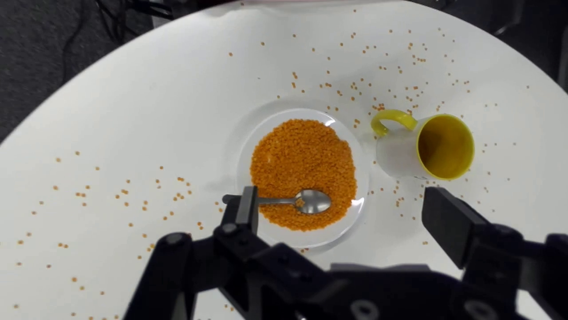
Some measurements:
what is distance of the yellow-lined mug at (410, 149) to the camera
I need it in m. -> about 0.372m
what is distance of the spoon at (312, 202) to the camera
I need it in m. -> about 0.415m
what is distance of the plate at (311, 239) to the camera
I need it in m. -> about 0.412m
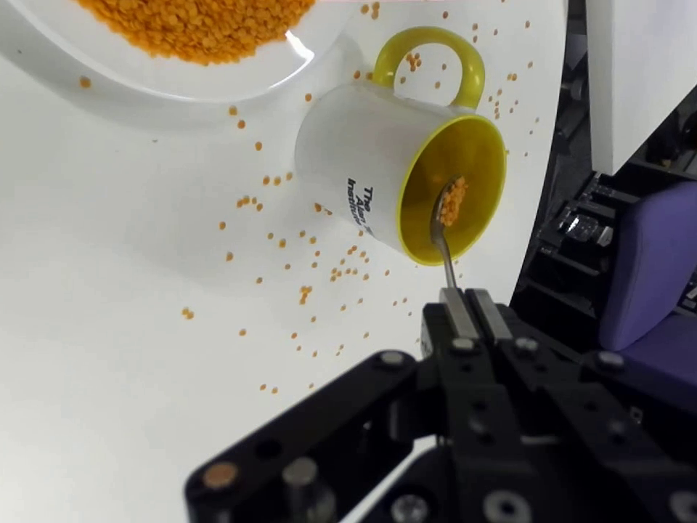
what is distance of the white mug at (359, 149) to the camera
I need it in m. -> about 0.255m
what is distance of the spot at pixel (430, 60) to the camera
I need it in m. -> about 0.335m
what is distance of the white plate at (201, 87) to the camera
I need it in m. -> about 0.235m
